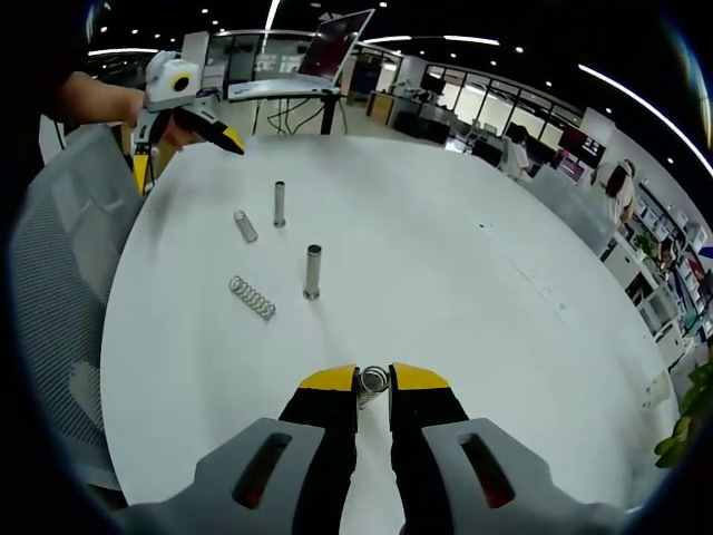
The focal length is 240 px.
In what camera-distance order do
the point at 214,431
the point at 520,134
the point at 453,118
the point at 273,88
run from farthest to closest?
the point at 453,118 > the point at 520,134 > the point at 273,88 > the point at 214,431

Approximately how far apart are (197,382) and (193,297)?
85mm

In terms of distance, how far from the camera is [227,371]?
0.469 ft

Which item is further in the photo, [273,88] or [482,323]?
[273,88]

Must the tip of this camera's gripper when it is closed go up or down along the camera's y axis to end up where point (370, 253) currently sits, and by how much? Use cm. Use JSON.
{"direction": "up", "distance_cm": 7.2}

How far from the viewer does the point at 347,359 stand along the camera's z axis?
0.584 feet

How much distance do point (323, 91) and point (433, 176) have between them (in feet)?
1.115

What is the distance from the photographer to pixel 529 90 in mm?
3360

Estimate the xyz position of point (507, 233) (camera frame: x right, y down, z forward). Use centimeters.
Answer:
(28.8, -5.8, 42.2)

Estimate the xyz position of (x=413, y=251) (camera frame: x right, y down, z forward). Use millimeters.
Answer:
(60, -14, 301)

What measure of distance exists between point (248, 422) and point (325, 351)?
8.6 cm

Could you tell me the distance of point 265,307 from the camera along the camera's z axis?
190 mm

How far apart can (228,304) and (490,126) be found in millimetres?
6246

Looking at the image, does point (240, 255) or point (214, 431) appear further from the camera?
point (240, 255)

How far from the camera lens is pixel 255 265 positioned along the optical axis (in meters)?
0.225

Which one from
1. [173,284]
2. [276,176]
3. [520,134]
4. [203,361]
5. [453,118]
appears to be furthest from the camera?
[453,118]

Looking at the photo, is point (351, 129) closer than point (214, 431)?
No

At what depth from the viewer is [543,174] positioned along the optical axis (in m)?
0.784

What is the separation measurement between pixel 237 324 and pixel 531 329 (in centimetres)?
33.4

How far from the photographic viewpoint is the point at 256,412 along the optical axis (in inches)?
5.03

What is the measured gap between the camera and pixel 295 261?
0.243m

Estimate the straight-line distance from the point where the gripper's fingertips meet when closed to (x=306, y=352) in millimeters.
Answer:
72

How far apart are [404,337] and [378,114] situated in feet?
17.884

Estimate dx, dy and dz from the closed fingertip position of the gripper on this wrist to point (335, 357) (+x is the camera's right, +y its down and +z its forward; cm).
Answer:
(-2.9, 1.5, 5.2)

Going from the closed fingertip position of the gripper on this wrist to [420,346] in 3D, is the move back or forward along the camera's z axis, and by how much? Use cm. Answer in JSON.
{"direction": "forward", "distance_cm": 7.6}

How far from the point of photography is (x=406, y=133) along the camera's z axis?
449.5 centimetres

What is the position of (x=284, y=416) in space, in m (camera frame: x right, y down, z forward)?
(-0.027, 0.050, 0.061)
